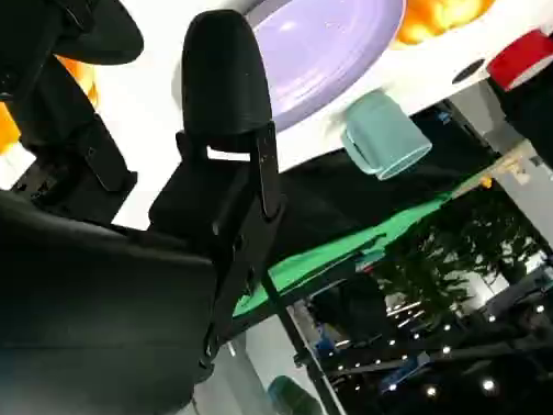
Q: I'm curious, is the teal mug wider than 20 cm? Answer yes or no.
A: No
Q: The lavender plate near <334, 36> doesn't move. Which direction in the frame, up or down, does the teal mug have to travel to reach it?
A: up
